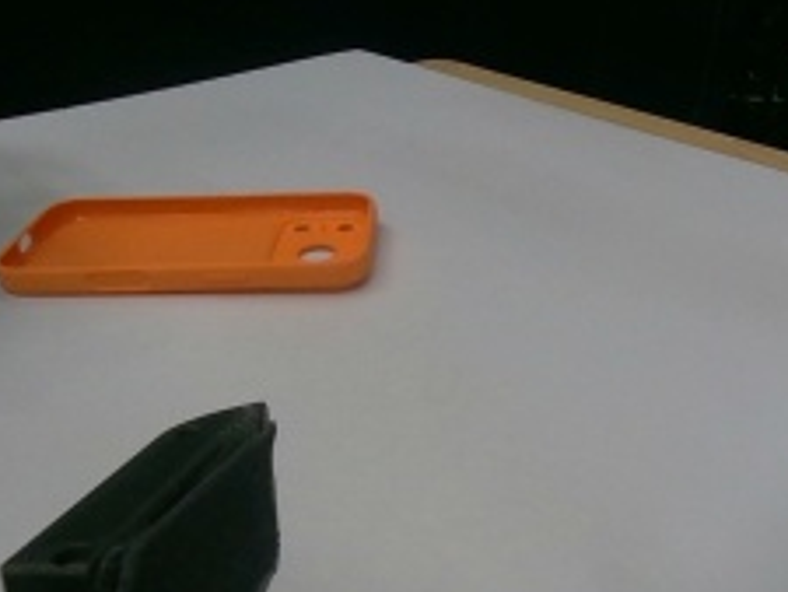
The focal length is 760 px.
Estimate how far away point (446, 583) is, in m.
0.201
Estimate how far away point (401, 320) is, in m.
0.304
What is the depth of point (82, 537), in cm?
6.3
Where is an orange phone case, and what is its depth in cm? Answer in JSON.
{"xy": [271, 239], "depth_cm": 35.0}
